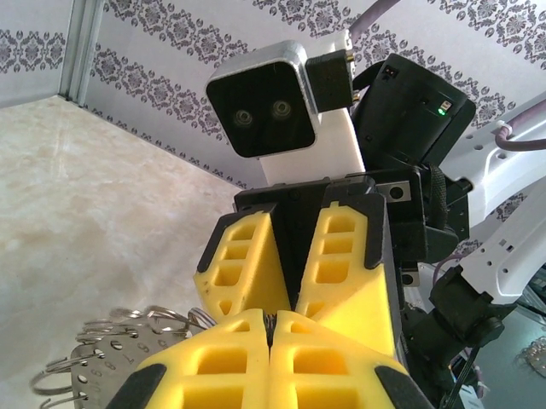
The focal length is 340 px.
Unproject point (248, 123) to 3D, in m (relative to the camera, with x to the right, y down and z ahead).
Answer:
(-0.009, -0.038, 0.154)

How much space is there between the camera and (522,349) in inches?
25.64

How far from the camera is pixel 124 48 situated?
67.5 centimetres

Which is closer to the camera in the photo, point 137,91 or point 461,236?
point 461,236

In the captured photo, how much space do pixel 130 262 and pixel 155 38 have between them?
1.577ft

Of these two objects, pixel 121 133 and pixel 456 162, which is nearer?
pixel 456 162

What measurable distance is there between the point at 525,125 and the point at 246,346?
0.992 feet

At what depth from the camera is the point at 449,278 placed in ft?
1.50

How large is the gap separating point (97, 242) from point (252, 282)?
339mm

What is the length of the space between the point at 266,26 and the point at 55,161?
0.43 meters

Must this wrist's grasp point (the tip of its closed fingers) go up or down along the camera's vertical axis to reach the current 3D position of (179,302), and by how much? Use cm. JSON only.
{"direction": "down", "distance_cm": 7.4}

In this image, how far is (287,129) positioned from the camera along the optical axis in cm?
15.2

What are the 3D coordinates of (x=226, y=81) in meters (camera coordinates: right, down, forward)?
(-0.017, -0.054, 0.143)

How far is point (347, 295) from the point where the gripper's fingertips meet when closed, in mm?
26

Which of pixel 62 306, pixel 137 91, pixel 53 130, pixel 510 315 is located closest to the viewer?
pixel 62 306

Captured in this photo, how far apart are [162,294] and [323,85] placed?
12.53 inches

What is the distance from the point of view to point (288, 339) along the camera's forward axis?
0.07 meters

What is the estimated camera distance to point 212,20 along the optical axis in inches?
24.82

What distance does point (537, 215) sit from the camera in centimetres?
37.2

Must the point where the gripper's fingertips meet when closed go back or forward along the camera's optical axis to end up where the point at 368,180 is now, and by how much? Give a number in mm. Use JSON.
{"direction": "forward", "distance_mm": 55}

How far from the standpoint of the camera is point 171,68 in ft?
2.23

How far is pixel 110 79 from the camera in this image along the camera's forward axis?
70.6 cm

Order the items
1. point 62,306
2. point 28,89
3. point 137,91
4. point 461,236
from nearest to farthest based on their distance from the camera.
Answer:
1. point 461,236
2. point 62,306
3. point 28,89
4. point 137,91

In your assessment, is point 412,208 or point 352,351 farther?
point 412,208

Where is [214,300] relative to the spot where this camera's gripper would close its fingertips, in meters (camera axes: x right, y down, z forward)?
(-0.019, -0.001, 0.024)

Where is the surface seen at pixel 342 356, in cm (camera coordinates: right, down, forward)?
(1.6, 3.1, 6.9)

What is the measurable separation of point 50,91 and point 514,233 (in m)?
0.83
